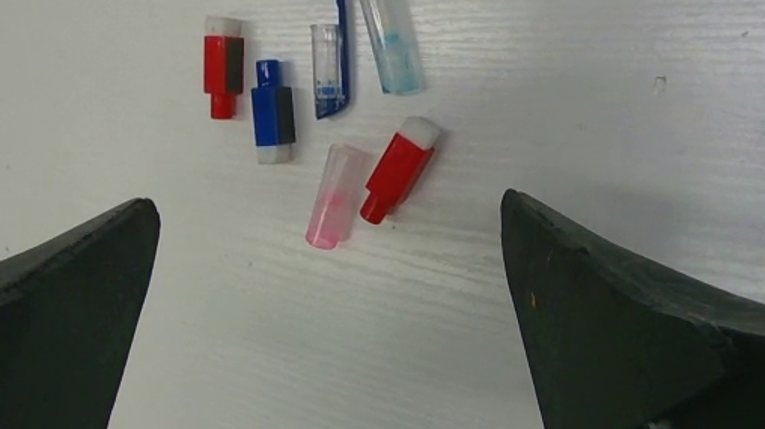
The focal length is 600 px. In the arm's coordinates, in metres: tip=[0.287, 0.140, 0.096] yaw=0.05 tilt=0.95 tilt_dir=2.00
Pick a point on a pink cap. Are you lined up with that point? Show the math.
Pink cap: at (347, 164)
Going straight down, the gripper lands at: (414, 185)
Gap right in the image ≈ -0.027 m
Gap up in the image ≈ 0.006 m
Image right, in the arm's axes = (cos(yaw), sin(yaw)) = (cos(0.05), sin(0.05)) = (0.999, 0.050)
Image up, in the arm's axes = (-sin(yaw), cos(yaw)) = (-0.050, 0.999)
Move = gap right × image right + gap up × image up = -0.027 × (0.999, 0.050) + 0.006 × (-0.050, 0.999) = (-0.027, 0.005) m
New position = tip + move = (0.287, 0.140) + (-0.027, 0.005) = (0.260, 0.145) m
Length of the move = √((-0.027)² + 0.005²) = 0.027 m
Lined up (within 0.02 m)? 0.027 ≥ 0.02, so no
